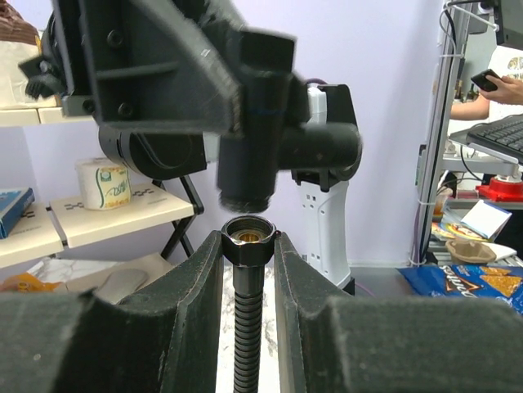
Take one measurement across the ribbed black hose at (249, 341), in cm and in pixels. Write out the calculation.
Physical span: about 1.1 cm
Endpoints: (235, 341), (260, 342)
Apparent span = sqrt((260 - 235)^2 + (342 - 341)^2) = 25 px
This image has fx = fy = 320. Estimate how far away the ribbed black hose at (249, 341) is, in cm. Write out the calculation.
Distance from the camera = focal length * physical span / apparent span = 320 * 1.1 / 25 = 14.1 cm
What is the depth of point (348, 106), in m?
0.383
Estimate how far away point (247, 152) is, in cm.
11.0
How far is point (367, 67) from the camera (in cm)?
71.6
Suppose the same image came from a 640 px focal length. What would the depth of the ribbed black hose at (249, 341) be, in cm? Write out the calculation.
Distance from the camera = focal length * physical span / apparent span = 640 * 1.1 / 25 = 28.2 cm
